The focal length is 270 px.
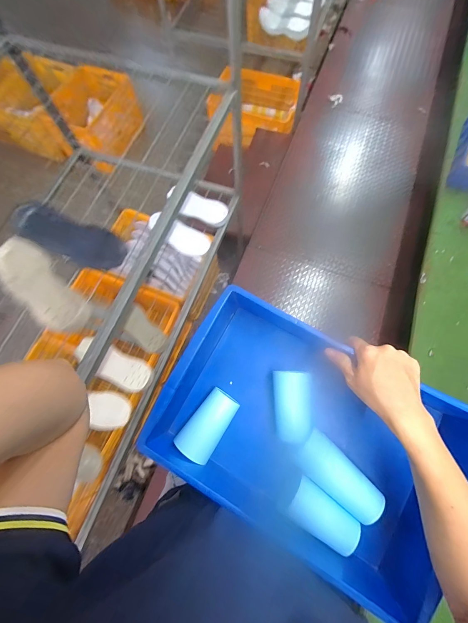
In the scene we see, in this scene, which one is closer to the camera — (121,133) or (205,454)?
(205,454)

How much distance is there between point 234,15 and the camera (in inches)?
25.77

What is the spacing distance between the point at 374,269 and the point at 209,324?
1315mm

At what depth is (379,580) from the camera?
1.115 ft

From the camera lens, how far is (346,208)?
5.087ft

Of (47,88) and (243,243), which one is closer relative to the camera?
(243,243)

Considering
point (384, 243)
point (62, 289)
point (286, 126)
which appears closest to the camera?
point (62, 289)

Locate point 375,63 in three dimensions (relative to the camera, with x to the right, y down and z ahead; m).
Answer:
(0.992, -1.744, 1.908)

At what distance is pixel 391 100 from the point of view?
172.4 cm

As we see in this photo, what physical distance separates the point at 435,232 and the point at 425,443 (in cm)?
104.7

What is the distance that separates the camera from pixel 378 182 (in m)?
1.580

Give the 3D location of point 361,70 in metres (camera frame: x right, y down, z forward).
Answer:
(0.888, -1.679, 1.897)

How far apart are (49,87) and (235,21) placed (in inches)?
75.64

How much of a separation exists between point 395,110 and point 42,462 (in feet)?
7.600

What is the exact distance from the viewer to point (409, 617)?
0.309 m

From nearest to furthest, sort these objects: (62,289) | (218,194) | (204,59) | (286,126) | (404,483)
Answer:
(404,483) → (62,289) → (218,194) → (204,59) → (286,126)

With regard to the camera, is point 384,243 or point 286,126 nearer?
point 384,243

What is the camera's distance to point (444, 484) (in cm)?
27.7

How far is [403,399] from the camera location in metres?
0.313

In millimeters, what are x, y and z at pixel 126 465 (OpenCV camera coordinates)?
(-625, 895, 1571)

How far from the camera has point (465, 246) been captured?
1.050 metres

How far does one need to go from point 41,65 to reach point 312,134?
5.916 feet

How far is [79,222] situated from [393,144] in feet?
6.035
